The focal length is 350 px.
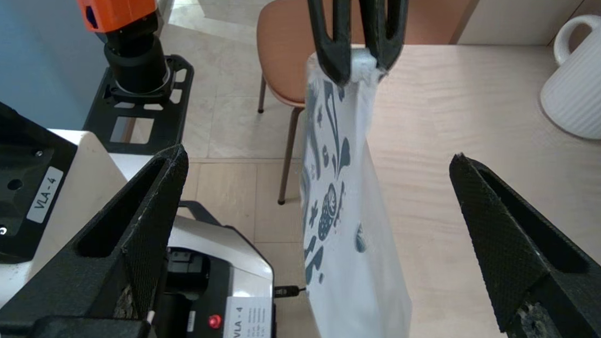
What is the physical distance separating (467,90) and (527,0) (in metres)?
0.12

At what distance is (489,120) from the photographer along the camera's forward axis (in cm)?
40.0

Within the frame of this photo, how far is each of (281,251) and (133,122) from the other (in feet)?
2.29

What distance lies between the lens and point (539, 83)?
0.43 metres

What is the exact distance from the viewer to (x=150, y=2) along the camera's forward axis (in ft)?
1.55

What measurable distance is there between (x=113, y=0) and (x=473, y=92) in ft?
1.48

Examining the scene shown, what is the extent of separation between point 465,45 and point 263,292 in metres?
0.65

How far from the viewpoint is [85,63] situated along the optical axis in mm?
1015

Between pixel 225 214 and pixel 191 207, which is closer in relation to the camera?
pixel 191 207

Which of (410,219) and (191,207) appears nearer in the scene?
(410,219)

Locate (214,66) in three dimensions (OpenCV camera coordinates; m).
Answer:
(-0.415, -0.498, 1.672)

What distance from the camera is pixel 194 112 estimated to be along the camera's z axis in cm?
150.5

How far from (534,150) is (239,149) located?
3.697 ft

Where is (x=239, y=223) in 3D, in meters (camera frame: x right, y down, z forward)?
(-0.212, 0.189, 1.205)

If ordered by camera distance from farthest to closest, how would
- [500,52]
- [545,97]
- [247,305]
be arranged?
[247,305] → [500,52] → [545,97]

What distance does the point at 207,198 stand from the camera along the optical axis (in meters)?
1.26

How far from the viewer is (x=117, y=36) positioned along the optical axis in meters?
0.47

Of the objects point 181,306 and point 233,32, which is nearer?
point 181,306

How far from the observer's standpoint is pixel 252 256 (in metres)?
0.85

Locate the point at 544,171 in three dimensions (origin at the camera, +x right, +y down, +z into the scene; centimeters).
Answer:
(25.2, 0.3, 36.4)

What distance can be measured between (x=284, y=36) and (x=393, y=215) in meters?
0.76

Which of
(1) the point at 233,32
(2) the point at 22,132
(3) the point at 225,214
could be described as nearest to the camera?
(2) the point at 22,132

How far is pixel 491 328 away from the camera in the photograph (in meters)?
0.27
